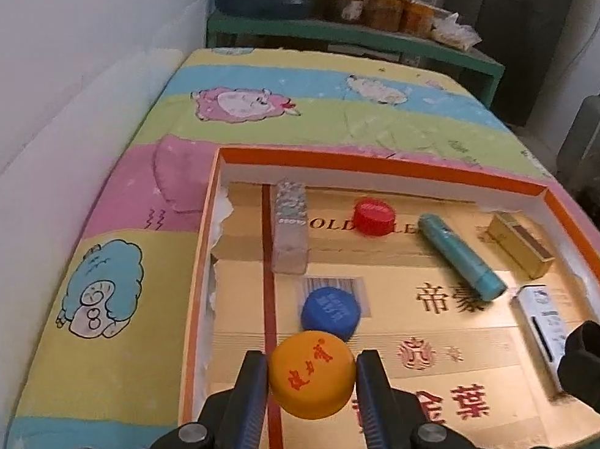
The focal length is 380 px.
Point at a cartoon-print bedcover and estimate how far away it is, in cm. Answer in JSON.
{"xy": [102, 387], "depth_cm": 15.7}
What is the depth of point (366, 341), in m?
0.20
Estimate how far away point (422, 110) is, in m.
0.47
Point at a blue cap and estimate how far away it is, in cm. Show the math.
Location: (329, 310)
Edge pixels: (304, 304), (359, 319)
Size in pixels = sqrt((359 - 304)^2 + (319 - 304)^2) = 57 px
Actual size ≈ 2.9 cm
Distance = focal length * actual size / size in pixels = 380 * 2.9 / 57 = 19.3 cm
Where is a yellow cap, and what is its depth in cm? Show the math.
Location: (312, 368)
Edge pixels: (312, 331), (312, 419)
Size in pixels = 419 - 331 = 88 px
Actual size ≈ 3.0 cm
Distance = focal length * actual size / size in pixels = 380 * 3.0 / 88 = 13.0 cm
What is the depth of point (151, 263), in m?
0.22
